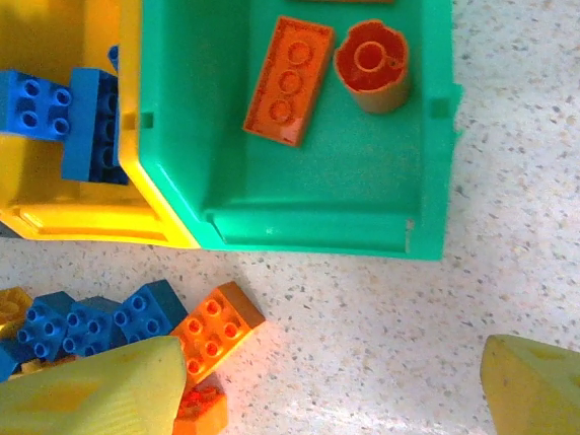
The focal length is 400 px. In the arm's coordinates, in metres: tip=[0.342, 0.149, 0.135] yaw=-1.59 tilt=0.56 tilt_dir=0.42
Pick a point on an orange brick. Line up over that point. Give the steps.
Orange brick: pixel (296, 65)
Where the gripper would land: (391, 282)
Offset right in the image ≈ -0.045 m
Offset up in the image ≈ 0.115 m
Image right, in the arm's axes = (cos(yaw), sin(yaw)) = (cos(-1.59), sin(-1.59)) = (-0.019, -1.000)
Image up, in the arm's axes = (-sin(yaw), cos(yaw)) = (1.000, -0.019)
Move = offset right × image right + offset up × image up = -0.045 × (-0.019, -1.000) + 0.115 × (1.000, -0.019) = (0.116, 0.043) m
Goal = tip + move = (0.342, 0.149) + (0.116, 0.043) = (0.458, 0.192) m
Distance to move = √(0.116² + 0.043²) = 0.124 m
Already lined up (within 0.02 m)? 0.124 ≥ 0.02, so no
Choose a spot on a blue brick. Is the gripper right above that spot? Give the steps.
Blue brick: pixel (34, 103)
Where the gripper would land: (391, 282)
Offset right in the image ≈ -0.179 m
Offset up in the image ≈ 0.098 m
Image right, in the arm's axes = (cos(yaw), sin(yaw)) = (cos(-1.59), sin(-1.59)) = (-0.019, -1.000)
Image up, in the arm's axes = (-sin(yaw), cos(yaw)) = (1.000, -0.019)
Move = offset right × image right + offset up × image up = -0.179 × (-0.019, -1.000) + 0.098 × (1.000, -0.019) = (0.101, 0.177) m
Goal = tip + move = (0.342, 0.149) + (0.101, 0.177) = (0.443, 0.326) m
Distance to move = √(0.101² + 0.177²) = 0.204 m
Lined up (within 0.02 m)? 0.204 ≥ 0.02, so no
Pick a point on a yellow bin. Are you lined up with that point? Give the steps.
Yellow bin: pixel (59, 6)
Where the gripper would land: (391, 282)
Offset right in the image ≈ -0.197 m
Offset up in the image ≈ 0.169 m
Image right, in the arm's axes = (cos(yaw), sin(yaw)) = (cos(-1.59), sin(-1.59)) = (-0.019, -1.000)
Image up, in the arm's axes = (-sin(yaw), cos(yaw)) = (1.000, -0.019)
Move = offset right × image right + offset up × image up = -0.197 × (-0.019, -1.000) + 0.169 × (1.000, -0.019) = (0.173, 0.194) m
Goal = tip + move = (0.342, 0.149) + (0.173, 0.194) = (0.515, 0.343) m
Distance to move = √(0.173² + 0.194²) = 0.260 m
Lined up (within 0.02 m)? 0.260 ≥ 0.02, so no
